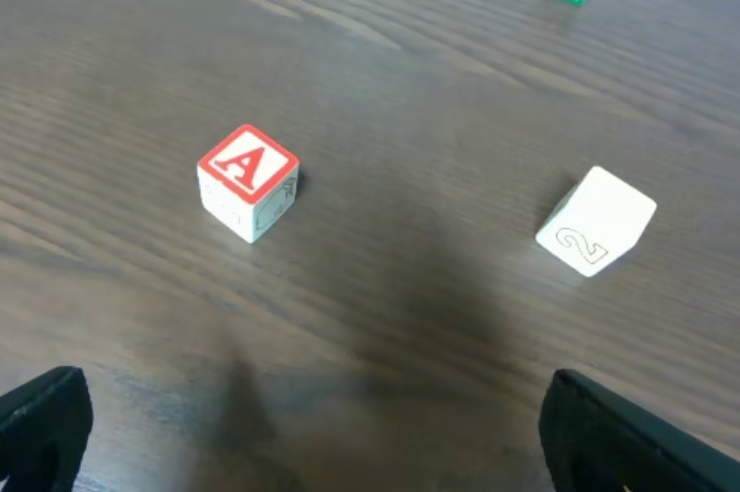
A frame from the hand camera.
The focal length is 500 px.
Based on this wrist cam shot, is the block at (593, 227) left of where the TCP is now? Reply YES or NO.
NO
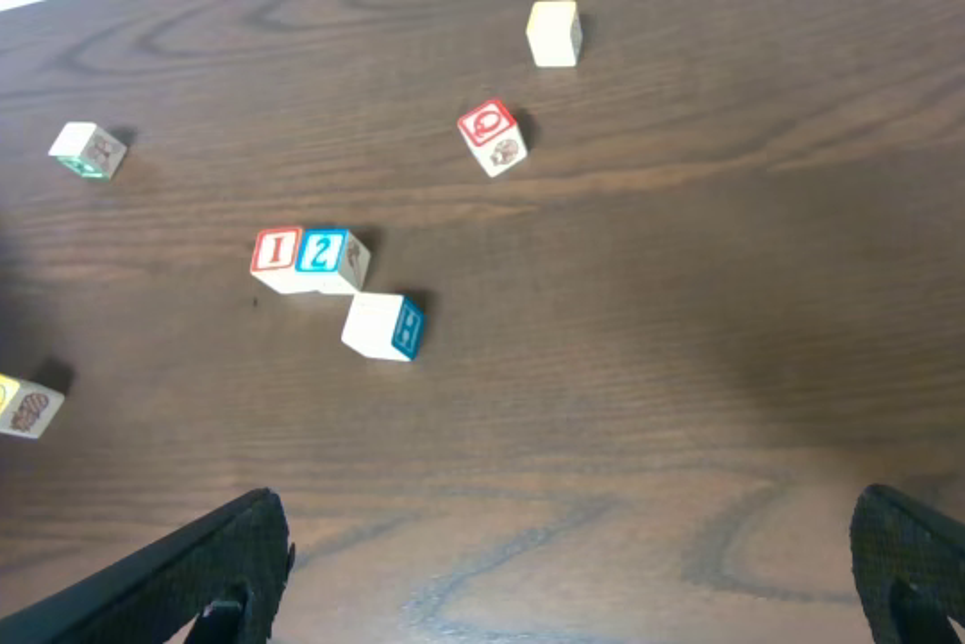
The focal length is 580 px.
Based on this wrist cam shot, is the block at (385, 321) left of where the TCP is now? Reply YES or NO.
YES
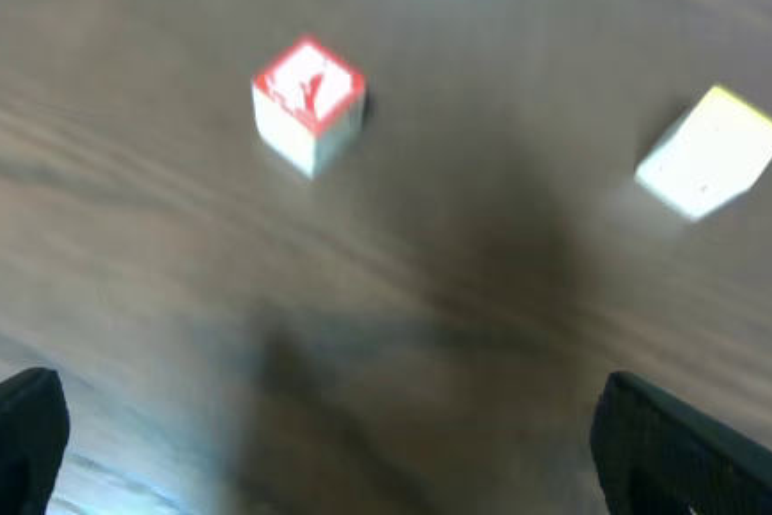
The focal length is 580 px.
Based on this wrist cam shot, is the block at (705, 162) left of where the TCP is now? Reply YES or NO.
NO
